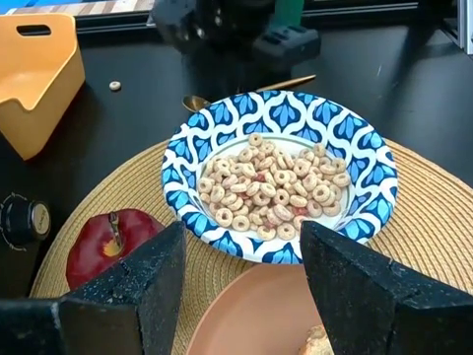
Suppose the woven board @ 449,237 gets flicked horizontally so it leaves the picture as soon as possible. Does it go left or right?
right

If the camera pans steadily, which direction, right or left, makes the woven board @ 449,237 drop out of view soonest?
left

